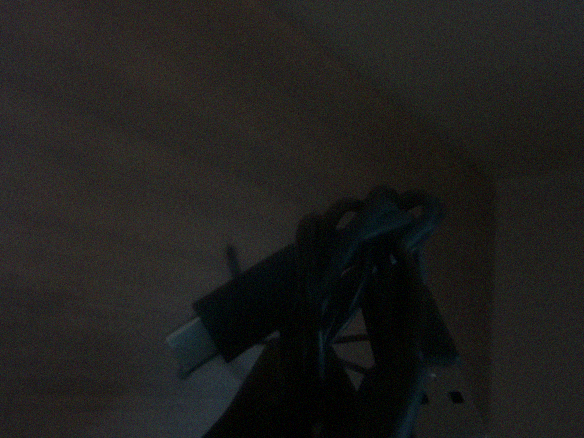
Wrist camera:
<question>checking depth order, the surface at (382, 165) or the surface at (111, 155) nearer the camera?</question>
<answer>surface at (111, 155)</answer>
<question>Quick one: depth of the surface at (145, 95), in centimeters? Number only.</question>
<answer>38.7</answer>
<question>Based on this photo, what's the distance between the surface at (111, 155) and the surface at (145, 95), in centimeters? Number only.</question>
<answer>7.0</answer>
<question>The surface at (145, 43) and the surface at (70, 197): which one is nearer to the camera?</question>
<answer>surface at (70, 197)</answer>
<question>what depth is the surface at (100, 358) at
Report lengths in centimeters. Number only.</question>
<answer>34.1</answer>
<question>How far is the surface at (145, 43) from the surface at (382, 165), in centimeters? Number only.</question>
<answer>38.3</answer>
